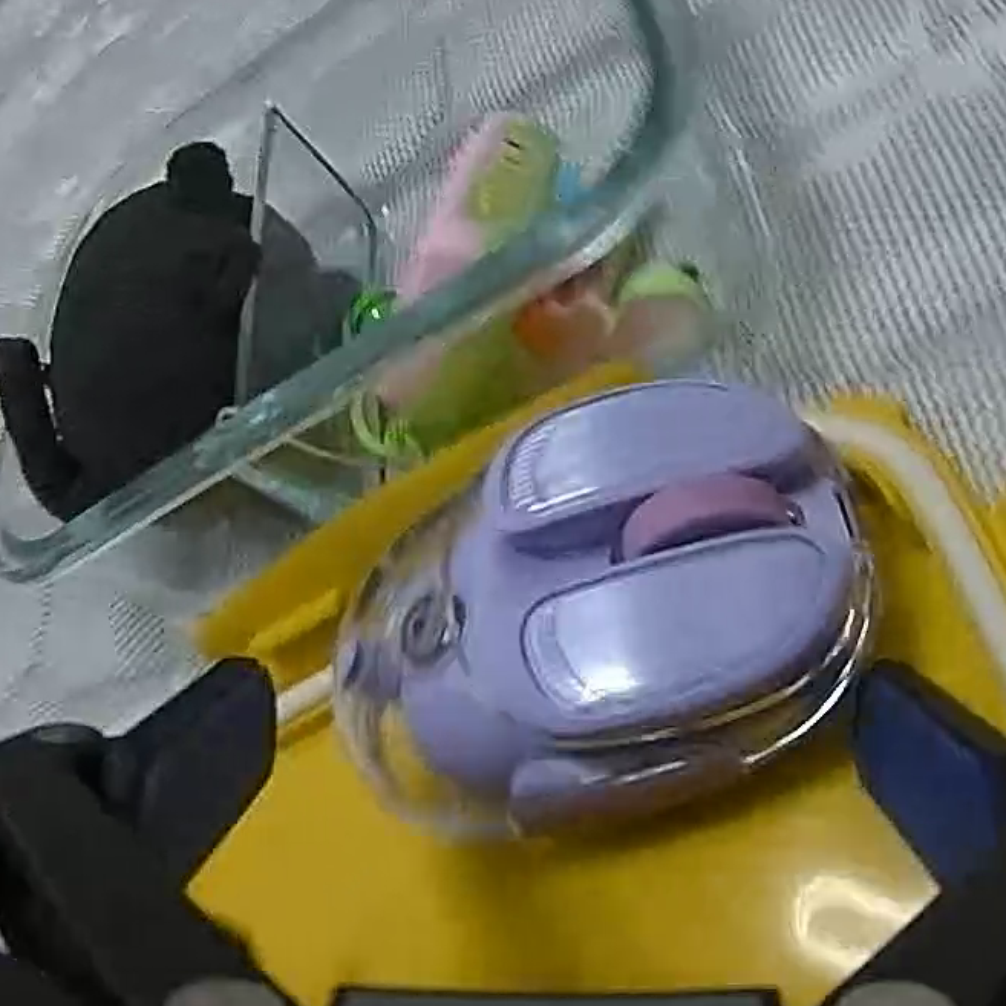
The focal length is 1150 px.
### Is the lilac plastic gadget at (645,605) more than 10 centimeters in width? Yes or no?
No.

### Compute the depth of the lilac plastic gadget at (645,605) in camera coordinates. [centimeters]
15.6 centimeters from the camera.

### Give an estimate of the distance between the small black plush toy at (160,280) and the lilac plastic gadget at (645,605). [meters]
I get 0.151 meters.

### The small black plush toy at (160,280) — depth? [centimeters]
Roughly 25.0 centimeters from the viewpoint.

